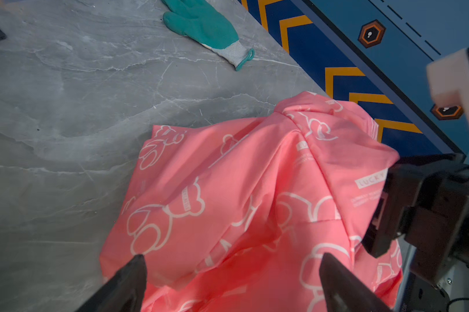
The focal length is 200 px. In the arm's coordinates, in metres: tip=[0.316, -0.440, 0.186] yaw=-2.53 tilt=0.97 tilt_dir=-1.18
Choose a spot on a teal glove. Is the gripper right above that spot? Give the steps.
Teal glove: at (193, 18)
Going straight down, the gripper lands at: (191, 262)
Gap right in the picture ≈ -0.037 m
Gap up in the picture ≈ 0.384 m
Picture right, in the arm's axes = (cos(yaw), sin(yaw)) = (cos(-2.53), sin(-2.53)) = (-0.819, -0.574)
Picture up, in the arm's axes = (-sin(yaw), cos(yaw)) = (0.574, -0.819)
Move = gap right × picture right + gap up × picture up = -0.037 × (-0.819, -0.574) + 0.384 × (0.574, -0.819) = (0.251, -0.293) m
Target = tip + move = (0.316, -0.440) + (0.251, -0.293) = (0.567, -0.733) m
Length of the move = √(0.251² + (-0.293)²) = 0.386 m
Lined up (within 0.02 m)? 0.386 ≥ 0.02, so no
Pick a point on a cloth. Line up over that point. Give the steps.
Cloth: at (251, 195)
Going straight down, the gripper lands at: (191, 262)
Gap right in the picture ≈ 0.026 m
Gap up in the picture ≈ 0.045 m
Picture right, in the arm's axes = (cos(yaw), sin(yaw)) = (cos(-2.53), sin(-2.53)) = (-0.819, -0.574)
Picture up, in the arm's axes = (-sin(yaw), cos(yaw)) = (0.574, -0.819)
Move = gap right × picture right + gap up × picture up = 0.026 × (-0.819, -0.574) + 0.045 × (0.574, -0.819) = (0.005, -0.052) m
Target = tip + move = (0.316, -0.440) + (0.005, -0.052) = (0.321, -0.492) m
Length of the move = √(0.005² + (-0.052)²) = 0.052 m
Lined up to begin with (within 0.02 m)? 0.052 ≥ 0.02, so no
